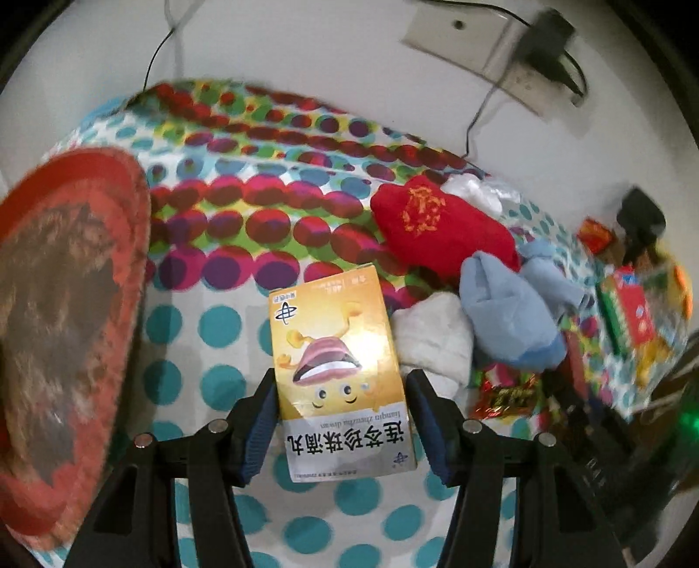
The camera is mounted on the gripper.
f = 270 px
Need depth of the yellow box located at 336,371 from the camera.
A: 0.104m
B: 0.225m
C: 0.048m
A
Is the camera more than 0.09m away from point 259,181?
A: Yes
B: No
A
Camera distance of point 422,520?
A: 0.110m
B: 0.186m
A
